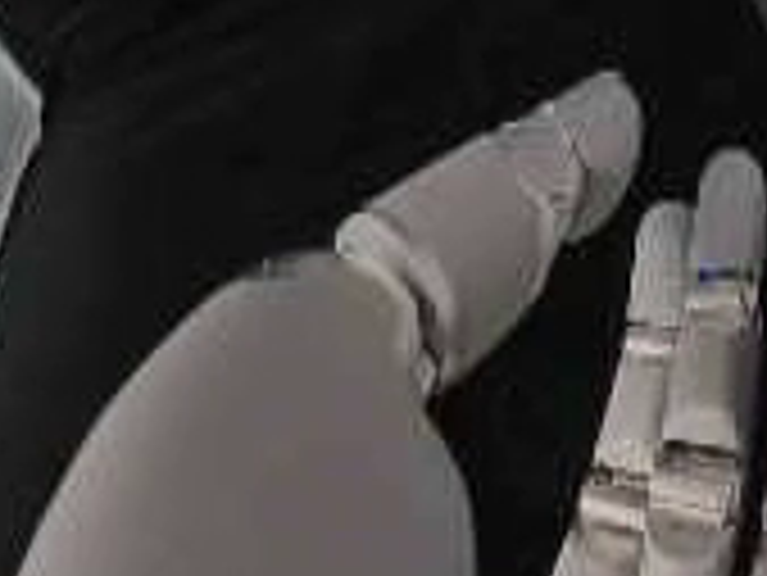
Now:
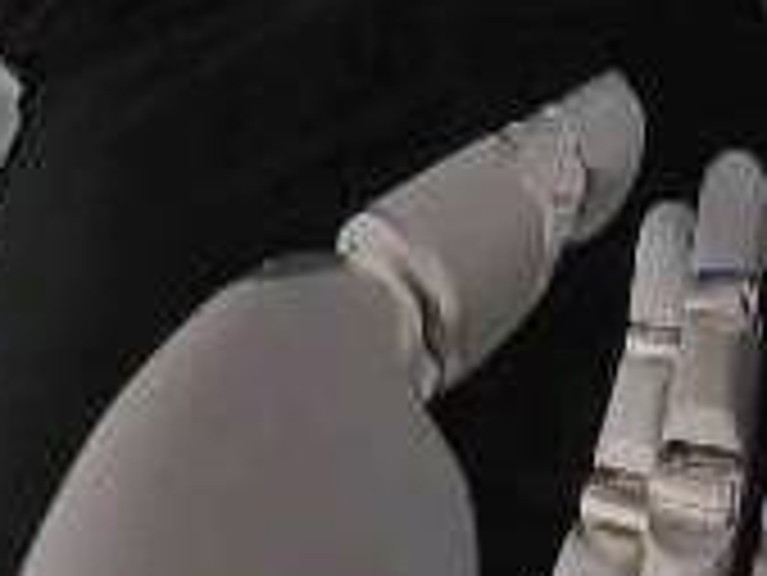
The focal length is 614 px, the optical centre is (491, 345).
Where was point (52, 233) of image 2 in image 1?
[69, 246]
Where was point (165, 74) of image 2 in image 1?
[188, 97]
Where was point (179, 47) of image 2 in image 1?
[202, 71]
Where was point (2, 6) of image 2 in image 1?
[26, 16]
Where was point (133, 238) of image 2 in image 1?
[152, 258]
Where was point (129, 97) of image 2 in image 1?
[151, 117]
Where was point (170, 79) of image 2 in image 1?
[192, 102]
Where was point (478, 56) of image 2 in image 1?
[501, 101]
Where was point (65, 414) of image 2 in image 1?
[78, 429]
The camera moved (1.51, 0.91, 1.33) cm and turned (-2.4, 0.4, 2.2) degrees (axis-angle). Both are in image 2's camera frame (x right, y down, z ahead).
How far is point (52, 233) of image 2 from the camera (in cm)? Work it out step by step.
Same point in image 1: (69, 246)
Lens distortion: too large to triangulate
Depth ≈ 108.4 cm
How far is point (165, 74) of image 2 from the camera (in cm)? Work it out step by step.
Same point in image 1: (188, 97)
Lens distortion: too large to triangulate
Depth ≈ 110.0 cm
